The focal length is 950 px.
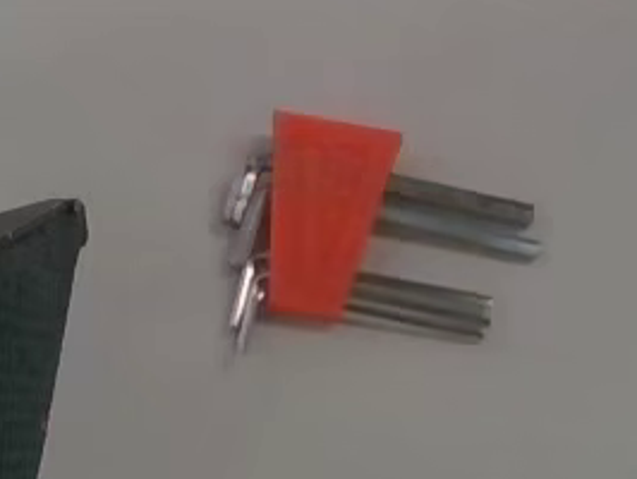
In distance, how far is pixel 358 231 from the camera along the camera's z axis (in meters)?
0.198

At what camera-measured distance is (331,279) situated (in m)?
0.192

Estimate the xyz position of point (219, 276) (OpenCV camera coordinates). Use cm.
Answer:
(-2.0, 0.7, 19.4)

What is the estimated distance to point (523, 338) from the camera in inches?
7.50

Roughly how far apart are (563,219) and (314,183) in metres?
0.055

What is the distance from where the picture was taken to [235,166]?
209mm

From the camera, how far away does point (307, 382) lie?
0.599 ft

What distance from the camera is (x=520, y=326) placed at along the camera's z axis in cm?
19.2

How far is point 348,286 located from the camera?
192mm

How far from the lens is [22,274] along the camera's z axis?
85 mm

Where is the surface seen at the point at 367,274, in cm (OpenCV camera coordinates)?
(1.0, 0.7, 19.6)

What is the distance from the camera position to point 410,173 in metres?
0.212

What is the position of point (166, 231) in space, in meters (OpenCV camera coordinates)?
(-0.032, -0.002, 0.199)
